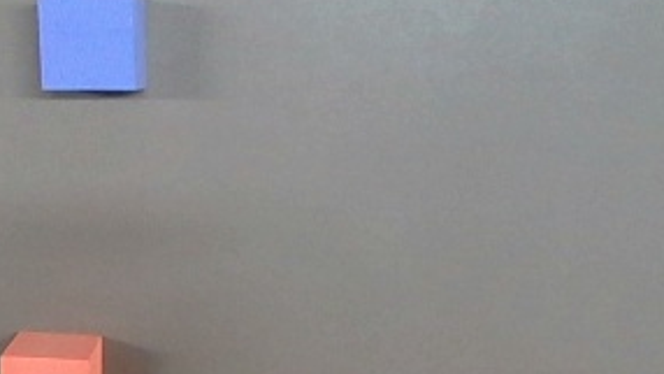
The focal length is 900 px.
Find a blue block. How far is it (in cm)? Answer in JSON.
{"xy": [89, 29], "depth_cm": 55.8}
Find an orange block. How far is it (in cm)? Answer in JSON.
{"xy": [47, 370], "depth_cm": 62.5}
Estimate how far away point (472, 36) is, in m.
0.61
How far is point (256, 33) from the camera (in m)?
0.62
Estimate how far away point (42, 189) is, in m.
0.65
